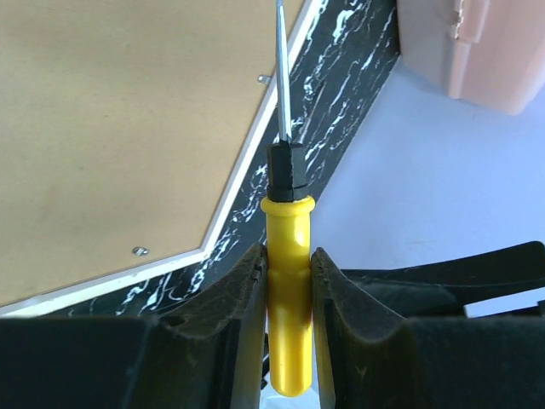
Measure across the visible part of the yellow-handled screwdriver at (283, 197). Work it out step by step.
Real span ≈ 1.7 cm
Edges: (264, 197), (313, 198)
Apparent span = √((313 − 264)² + (198 − 197)²) = 49 px
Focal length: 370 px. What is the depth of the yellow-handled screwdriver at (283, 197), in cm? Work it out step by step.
Depth = focal length × real span / apparent span = 370 × 1.7 / 49 = 12.8 cm
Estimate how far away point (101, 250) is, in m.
0.319
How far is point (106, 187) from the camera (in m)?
0.285
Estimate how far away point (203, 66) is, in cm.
29.3
